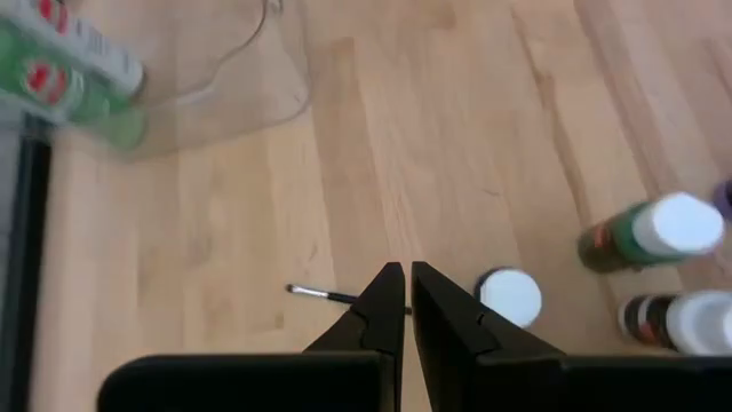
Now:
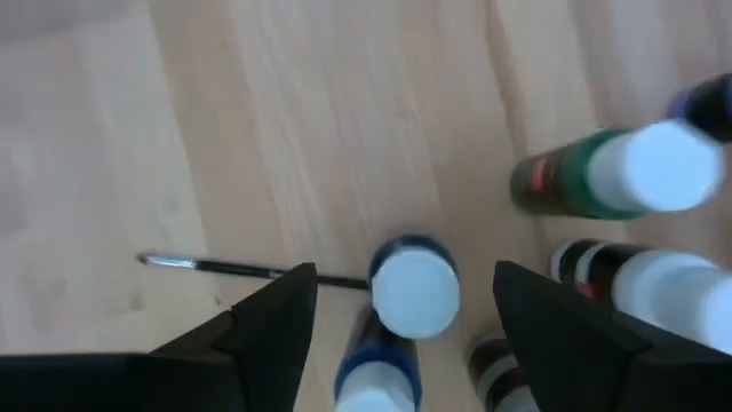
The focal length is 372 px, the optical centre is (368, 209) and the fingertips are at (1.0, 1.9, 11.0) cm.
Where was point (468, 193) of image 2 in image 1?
[543, 254]
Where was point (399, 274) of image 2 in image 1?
[500, 285]
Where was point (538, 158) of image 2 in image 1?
[598, 224]
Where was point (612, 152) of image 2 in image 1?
[649, 213]
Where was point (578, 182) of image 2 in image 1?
[627, 235]
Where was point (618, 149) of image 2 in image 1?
[653, 211]
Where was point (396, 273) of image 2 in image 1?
[497, 285]
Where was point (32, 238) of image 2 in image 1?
[214, 268]
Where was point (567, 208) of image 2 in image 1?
[621, 258]
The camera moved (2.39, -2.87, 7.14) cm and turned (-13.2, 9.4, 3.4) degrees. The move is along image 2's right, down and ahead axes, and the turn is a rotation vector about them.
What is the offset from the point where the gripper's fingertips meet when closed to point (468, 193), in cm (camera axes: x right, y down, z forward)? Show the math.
In image 1: (543, 254)
Lens distortion: small
Corrected for the turn = (543, 254) rotated by (13.2, -9.4, -3.4) degrees = (473, 160)
Shift in y = 160 - 193 = -33 px
Pixels from centre = 160 - 209 = -49 px
Depth = (focal length * move down - pixels from centre * move ahead) / shift = (372 * (-2.87) - (-49) * 7.14) / (-33) = (-1067.64 - (-349.86)) / (-33) = -717.78 / (-33) = 21.8 cm
Right of the camera = (x - centre x) * depth / focal length = (468 - 368) * 21.8 / 372 = 5.9 cm
Down from the camera = (y - centre y) * depth / focal length = (193 - 209) * 21.8 / 372 = -0.9 cm
Offset = (right, down, depth) - fingertips = (5.9, -0.9, 21.8) - (1.0, 1.9, 11.0) = (4.9, -2.8, 10.8) cm
Would the fingertips close on that exact spot? no
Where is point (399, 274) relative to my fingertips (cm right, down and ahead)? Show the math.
In image 1: (500, 285)
Lens distortion: small
Corrected for the turn = (500, 285) rotated by (13.2, -9.4, -3.4) degrees = (434, 191)
Shift in y = 191 - 274 = -83 px
Pixels from centre = 191 - 209 = -18 px
Depth = (focal length * move down - pixels from centre * move ahead) / shift = (372 * (-2.87) - (-18) * 7.14) / (-83) = (-1067.64 - (-128.52)) / (-83) = -939.12 / (-83) = 11.3 cm
Right of the camera = (x - centre x) * depth / focal length = (399 - 368) * 11.3 / 372 = 0.9 cm
Down from the camera = (y - centre y) * depth / focal length = (274 - 209) * 11.3 / 372 = 2.0 cm
Offset = (right, down, depth) - fingertips = (0.9, 2.0, 11.3) - (1.0, 1.9, 11.0) = (-0.1, 0.1, 0.3) cm
Would the fingertips close on that exact spot? yes
